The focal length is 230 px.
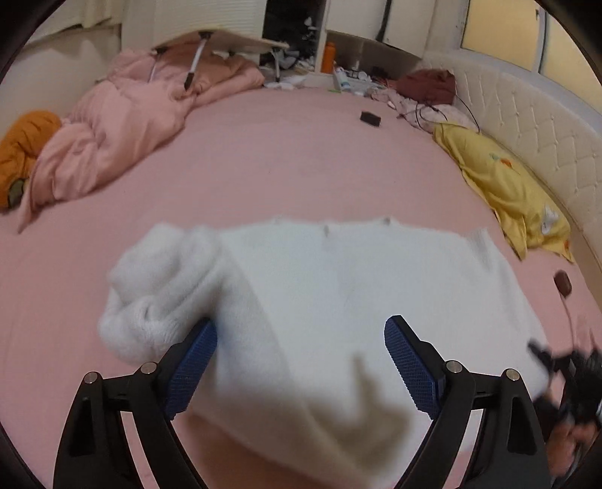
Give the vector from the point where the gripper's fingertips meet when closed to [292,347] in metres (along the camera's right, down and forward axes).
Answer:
(-0.007, 0.042, 0.053)

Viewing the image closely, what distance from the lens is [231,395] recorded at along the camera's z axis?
125mm

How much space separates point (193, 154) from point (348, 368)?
45.1cm

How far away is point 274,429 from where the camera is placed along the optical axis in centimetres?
12.0

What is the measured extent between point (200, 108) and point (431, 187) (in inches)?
29.64

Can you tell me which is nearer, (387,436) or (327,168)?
(387,436)

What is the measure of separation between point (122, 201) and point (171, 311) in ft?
1.01

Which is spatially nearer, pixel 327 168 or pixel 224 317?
pixel 224 317

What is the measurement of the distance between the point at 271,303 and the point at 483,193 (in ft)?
2.00

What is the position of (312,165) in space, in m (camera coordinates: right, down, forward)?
(0.022, -0.167, 0.405)

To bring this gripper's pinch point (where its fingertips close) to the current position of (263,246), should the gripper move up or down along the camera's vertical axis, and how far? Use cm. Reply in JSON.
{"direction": "up", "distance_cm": 4.5}

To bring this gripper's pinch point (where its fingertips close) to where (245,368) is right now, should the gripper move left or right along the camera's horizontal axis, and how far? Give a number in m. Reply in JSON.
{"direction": "left", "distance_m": 0.034}

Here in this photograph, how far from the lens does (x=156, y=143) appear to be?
39.3 cm

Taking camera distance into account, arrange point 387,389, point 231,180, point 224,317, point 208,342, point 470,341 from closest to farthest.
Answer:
1. point 208,342
2. point 224,317
3. point 387,389
4. point 470,341
5. point 231,180

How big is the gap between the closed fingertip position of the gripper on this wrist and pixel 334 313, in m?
0.09

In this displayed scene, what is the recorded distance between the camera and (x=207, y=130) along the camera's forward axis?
0.48 meters

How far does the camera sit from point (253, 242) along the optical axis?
0.25 meters

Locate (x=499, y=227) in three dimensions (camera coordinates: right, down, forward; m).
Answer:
(0.462, -0.066, 0.388)

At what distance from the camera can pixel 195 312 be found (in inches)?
4.42

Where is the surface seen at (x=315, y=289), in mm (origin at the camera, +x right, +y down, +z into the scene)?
(14, 33, 225)

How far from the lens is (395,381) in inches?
6.65

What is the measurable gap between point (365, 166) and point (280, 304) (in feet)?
1.16

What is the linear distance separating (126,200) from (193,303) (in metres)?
0.31

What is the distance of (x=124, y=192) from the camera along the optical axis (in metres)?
0.30

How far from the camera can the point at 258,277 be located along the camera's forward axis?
0.738ft

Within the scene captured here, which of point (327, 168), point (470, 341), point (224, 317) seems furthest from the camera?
point (327, 168)

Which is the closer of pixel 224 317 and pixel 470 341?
pixel 224 317
